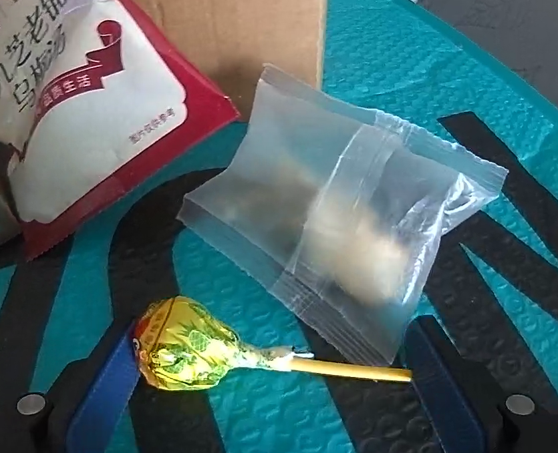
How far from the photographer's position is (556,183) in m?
0.16

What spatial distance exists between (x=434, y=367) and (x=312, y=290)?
0.05 metres

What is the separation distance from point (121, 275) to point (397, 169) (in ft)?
0.33

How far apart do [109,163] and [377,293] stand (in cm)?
9.5

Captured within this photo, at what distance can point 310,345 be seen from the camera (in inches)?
4.82

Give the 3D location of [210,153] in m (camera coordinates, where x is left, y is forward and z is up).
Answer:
(0.030, 0.176, 0.032)

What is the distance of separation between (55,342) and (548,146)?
9.36 inches

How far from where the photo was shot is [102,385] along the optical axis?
8.2 centimetres

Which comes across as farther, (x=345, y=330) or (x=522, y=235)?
(x=522, y=235)

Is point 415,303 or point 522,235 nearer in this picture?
point 415,303

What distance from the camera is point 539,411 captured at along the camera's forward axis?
0.07 metres

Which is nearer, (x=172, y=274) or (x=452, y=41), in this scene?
(x=172, y=274)

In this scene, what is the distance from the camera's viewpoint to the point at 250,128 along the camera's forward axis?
0.453 feet

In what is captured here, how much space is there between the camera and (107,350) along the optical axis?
0.300 ft

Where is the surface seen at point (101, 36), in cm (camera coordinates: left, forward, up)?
(5.4, 10.6, 5.7)

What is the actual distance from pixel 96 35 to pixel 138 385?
10.7 cm

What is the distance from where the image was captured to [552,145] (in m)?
0.18

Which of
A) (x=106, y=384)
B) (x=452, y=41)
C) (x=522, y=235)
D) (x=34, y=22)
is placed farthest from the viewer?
(x=452, y=41)

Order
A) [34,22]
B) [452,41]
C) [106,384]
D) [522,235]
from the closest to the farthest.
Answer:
[106,384], [34,22], [522,235], [452,41]

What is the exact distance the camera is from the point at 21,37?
0.380ft

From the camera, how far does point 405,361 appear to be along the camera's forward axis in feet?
0.35

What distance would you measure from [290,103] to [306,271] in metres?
0.06

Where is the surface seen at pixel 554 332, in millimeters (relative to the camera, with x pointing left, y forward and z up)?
(-96, 116, -38)
